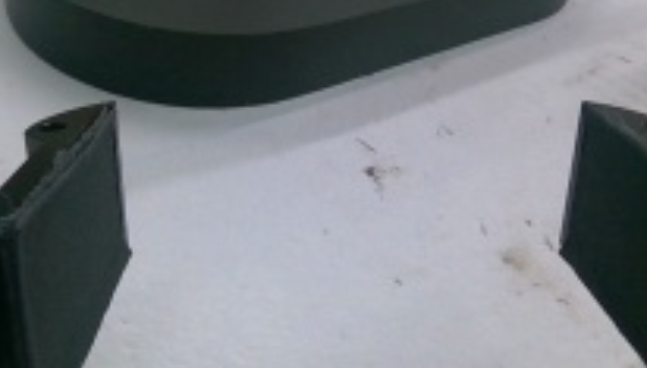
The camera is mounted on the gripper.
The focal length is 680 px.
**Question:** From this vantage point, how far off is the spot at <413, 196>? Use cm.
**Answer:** about 22.3 centimeters

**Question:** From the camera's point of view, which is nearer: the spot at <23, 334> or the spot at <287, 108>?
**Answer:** the spot at <23, 334>

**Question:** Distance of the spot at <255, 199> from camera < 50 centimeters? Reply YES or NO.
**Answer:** YES

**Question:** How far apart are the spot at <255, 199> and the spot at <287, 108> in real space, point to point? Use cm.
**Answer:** about 4.8 centimeters

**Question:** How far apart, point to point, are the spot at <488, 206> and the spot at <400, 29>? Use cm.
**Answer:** about 7.9 centimeters

